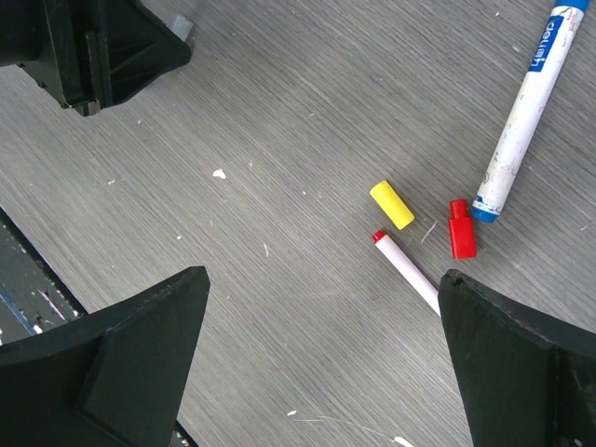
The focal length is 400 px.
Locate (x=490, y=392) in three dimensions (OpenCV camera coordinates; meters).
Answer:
(0.050, 0.044, 0.099)

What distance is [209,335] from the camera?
0.321 m

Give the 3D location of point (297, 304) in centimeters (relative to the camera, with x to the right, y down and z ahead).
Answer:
(0.0, 5.7, 28.5)

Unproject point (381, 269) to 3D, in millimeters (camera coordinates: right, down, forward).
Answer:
(54, 30, 256)

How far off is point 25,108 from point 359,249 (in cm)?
32.4

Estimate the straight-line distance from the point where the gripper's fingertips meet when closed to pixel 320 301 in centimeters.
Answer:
13.3

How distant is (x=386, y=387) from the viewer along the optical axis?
0.265m

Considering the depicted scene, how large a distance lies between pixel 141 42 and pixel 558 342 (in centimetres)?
26.6

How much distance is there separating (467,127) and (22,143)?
0.378 metres

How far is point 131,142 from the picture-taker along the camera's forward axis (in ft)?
1.074

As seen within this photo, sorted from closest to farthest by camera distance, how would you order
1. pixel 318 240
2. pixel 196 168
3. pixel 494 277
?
pixel 494 277, pixel 318 240, pixel 196 168

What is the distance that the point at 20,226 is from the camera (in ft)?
1.298

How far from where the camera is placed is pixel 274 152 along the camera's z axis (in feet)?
0.910

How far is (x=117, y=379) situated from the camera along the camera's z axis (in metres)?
0.090

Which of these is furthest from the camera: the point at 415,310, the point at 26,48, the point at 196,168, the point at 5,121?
the point at 5,121

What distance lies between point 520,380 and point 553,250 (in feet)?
0.531

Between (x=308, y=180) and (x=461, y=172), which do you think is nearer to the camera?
(x=461, y=172)

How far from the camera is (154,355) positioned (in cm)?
10.8

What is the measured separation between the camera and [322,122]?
0.854 feet

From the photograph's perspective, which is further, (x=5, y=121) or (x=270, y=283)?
(x=5, y=121)

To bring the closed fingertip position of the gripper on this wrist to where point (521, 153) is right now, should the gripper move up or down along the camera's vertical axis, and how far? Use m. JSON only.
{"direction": "up", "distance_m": 0.057}

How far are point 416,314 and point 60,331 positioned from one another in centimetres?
20.7

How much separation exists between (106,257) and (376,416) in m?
0.255

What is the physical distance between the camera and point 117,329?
91mm

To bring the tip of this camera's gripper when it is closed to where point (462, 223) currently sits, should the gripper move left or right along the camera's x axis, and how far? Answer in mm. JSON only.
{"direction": "right", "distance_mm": 85}

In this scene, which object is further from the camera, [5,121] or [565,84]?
[5,121]

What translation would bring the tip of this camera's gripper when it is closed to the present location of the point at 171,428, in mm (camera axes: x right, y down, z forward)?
(-45, 41, -28)
